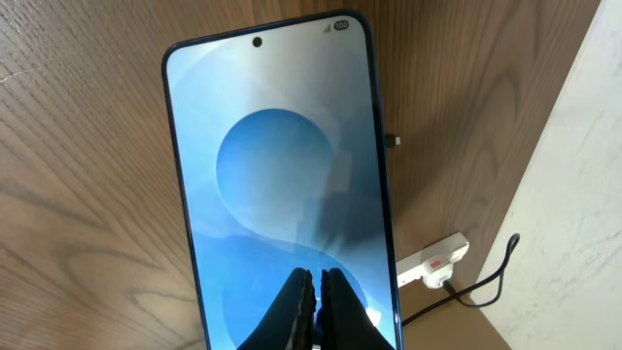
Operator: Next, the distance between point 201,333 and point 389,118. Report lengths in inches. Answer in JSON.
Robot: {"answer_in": 16.6}
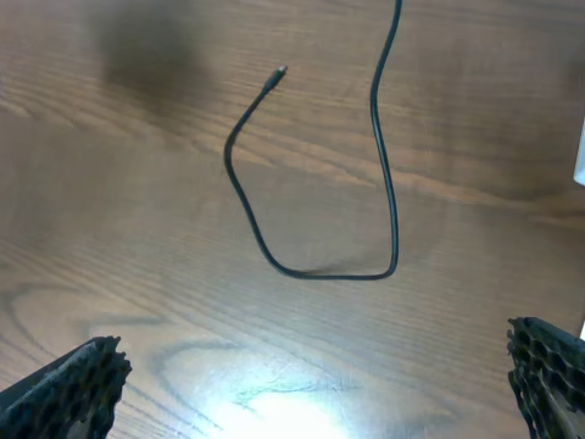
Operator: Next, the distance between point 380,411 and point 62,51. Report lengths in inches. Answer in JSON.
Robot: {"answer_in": 22.6}
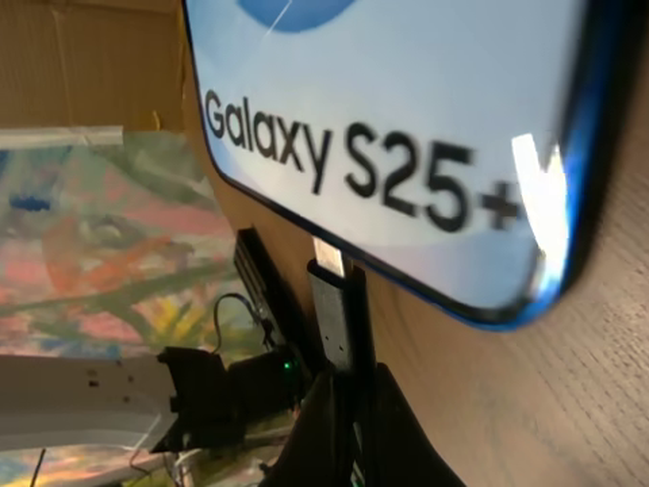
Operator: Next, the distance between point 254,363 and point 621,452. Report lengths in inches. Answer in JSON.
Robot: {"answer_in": 12.8}
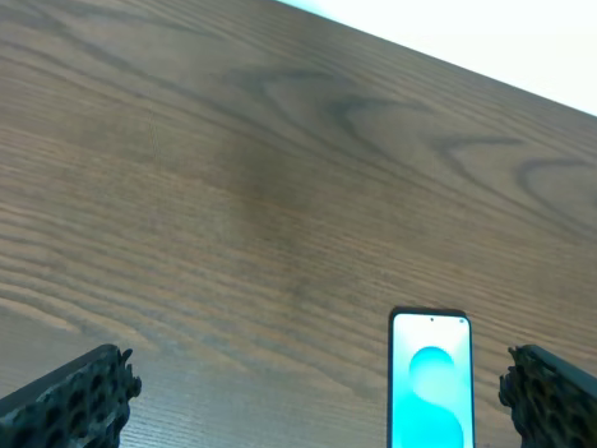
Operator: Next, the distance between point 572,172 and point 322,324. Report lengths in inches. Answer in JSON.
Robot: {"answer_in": 12.7}
